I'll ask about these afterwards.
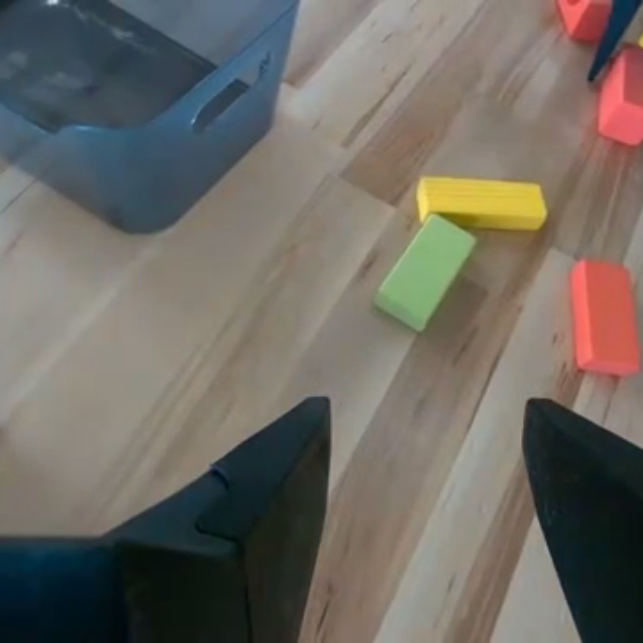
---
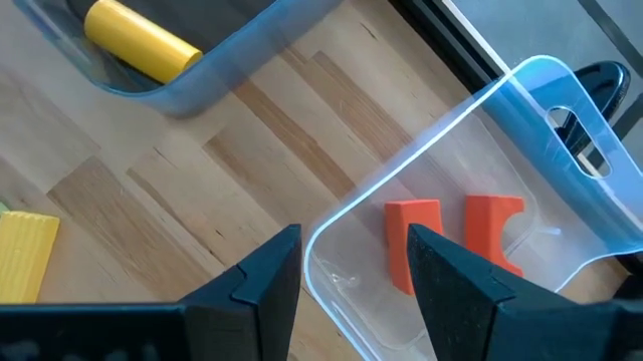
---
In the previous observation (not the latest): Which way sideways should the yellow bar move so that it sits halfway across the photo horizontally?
left
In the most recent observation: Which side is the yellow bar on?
left
